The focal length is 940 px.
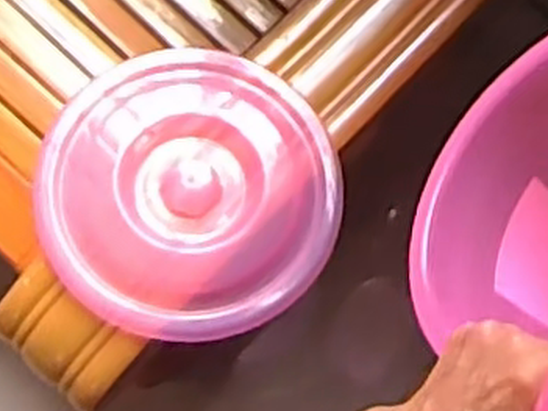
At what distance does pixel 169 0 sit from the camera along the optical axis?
1.150 meters

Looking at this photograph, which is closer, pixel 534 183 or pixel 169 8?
pixel 534 183

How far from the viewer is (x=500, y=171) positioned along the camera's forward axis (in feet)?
1.908

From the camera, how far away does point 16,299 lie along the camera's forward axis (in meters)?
0.822

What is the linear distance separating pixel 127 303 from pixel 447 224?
0.325 m

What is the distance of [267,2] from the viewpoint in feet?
3.756

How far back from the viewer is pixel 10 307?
82.8 cm

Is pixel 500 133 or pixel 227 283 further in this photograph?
pixel 227 283

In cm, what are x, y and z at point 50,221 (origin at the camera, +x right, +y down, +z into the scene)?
(-18.2, 1.3, 79.7)

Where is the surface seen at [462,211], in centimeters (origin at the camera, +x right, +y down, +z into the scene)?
(11.6, 0.4, 56.8)

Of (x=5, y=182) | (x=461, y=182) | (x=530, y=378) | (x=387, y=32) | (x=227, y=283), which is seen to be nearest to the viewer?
(x=530, y=378)

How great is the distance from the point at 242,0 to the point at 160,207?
1.389 ft

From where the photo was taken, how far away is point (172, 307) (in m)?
0.783

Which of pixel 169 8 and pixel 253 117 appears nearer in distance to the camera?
pixel 253 117

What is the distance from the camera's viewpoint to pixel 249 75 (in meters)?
0.858

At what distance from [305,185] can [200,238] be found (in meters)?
0.105

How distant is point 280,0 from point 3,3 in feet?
1.036

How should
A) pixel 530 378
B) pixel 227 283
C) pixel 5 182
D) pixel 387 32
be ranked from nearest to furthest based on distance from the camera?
1. pixel 530 378
2. pixel 227 283
3. pixel 387 32
4. pixel 5 182

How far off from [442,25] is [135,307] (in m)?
0.376

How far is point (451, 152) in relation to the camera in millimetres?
573

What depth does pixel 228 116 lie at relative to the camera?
82.7 cm

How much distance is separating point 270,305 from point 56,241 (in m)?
0.183

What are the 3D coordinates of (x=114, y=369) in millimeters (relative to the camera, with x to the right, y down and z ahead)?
(-132, 137, 801)
